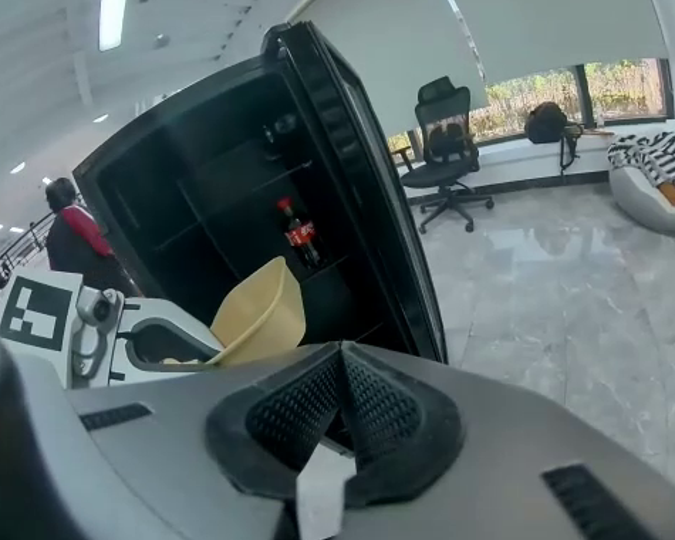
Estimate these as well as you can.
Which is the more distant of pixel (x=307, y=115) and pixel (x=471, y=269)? pixel (x=471, y=269)
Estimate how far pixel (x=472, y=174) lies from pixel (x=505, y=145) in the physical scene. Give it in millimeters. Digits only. 395
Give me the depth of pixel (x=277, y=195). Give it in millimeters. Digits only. 403
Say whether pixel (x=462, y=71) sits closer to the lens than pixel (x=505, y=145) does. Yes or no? Yes.
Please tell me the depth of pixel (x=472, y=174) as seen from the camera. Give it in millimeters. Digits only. 1585
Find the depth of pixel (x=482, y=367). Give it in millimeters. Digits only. 708
